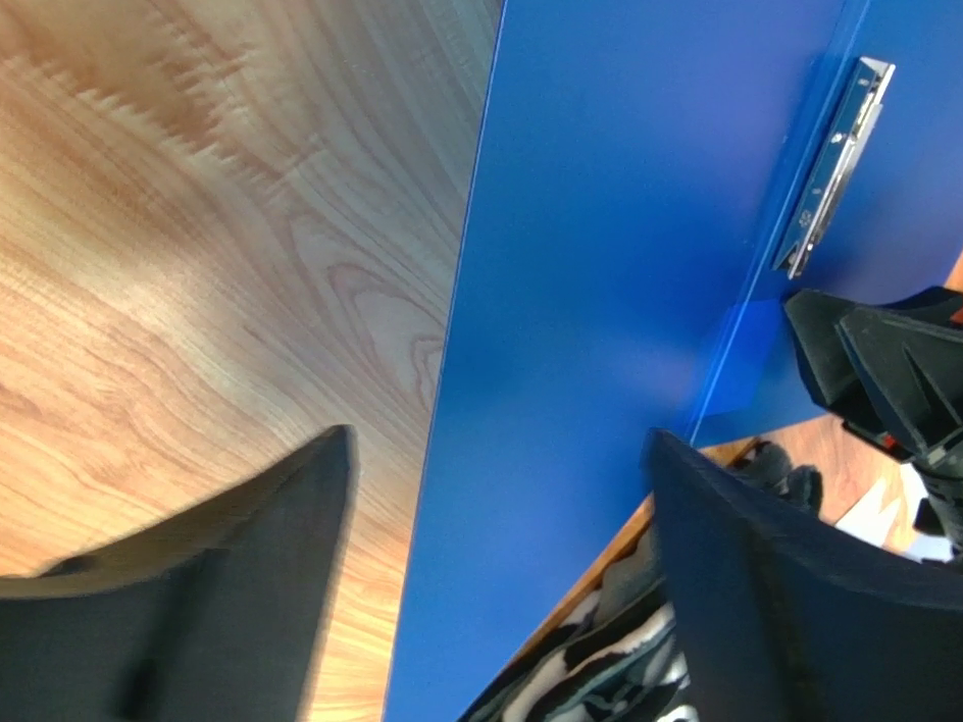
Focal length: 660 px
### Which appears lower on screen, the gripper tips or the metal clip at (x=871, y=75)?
The gripper tips are lower in the 2D image.

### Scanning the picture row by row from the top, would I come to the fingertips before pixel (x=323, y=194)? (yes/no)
No.

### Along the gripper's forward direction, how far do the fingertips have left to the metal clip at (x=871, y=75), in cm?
Roughly 20.1 centimetres ahead of the tips.

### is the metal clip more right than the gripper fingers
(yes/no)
yes

